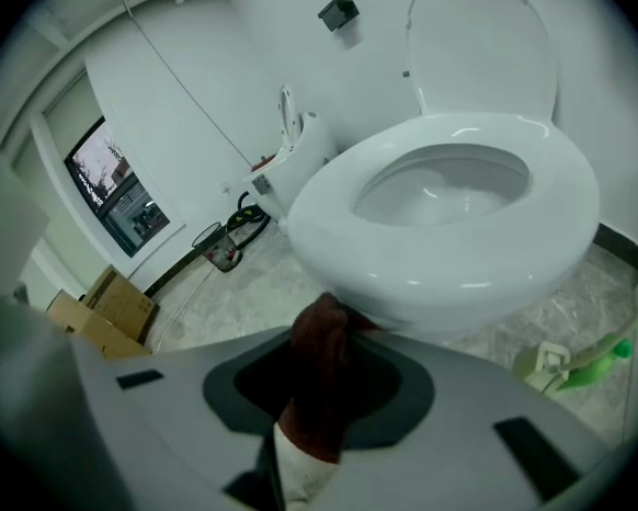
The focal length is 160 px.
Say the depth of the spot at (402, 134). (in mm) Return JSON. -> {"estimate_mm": 269}
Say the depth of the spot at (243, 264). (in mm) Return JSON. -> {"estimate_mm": 1020}
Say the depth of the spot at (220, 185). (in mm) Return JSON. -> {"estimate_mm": 1360}
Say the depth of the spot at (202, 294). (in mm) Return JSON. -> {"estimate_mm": 977}
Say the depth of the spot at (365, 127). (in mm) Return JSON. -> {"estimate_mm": 874}
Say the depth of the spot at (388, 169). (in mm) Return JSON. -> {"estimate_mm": 257}
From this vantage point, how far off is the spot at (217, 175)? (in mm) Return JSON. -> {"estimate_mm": 1309}
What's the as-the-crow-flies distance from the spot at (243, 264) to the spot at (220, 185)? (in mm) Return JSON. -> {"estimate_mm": 913}
